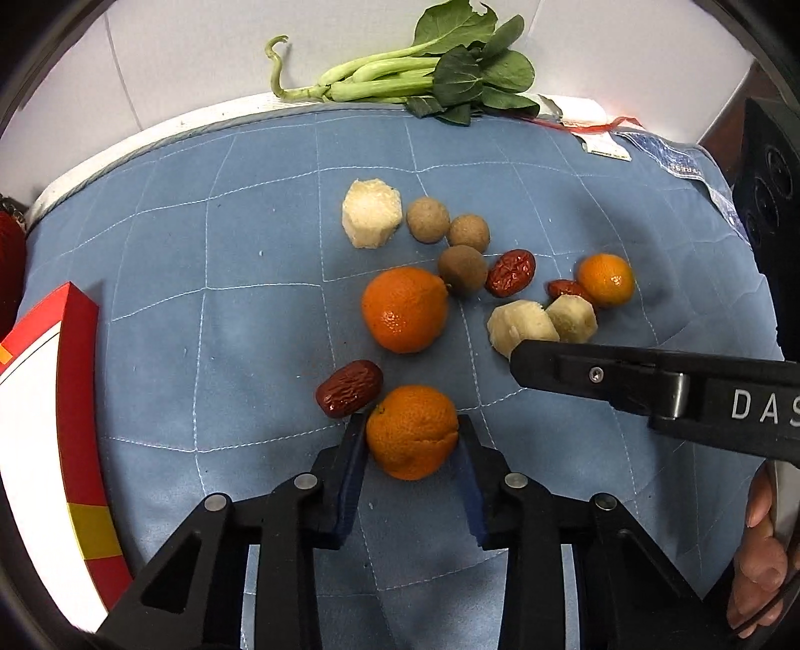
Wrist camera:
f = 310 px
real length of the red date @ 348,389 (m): 0.027
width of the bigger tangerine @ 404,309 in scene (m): 0.033
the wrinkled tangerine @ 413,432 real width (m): 0.030
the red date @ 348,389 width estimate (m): 0.017
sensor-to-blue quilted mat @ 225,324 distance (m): 0.118
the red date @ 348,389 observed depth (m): 0.109
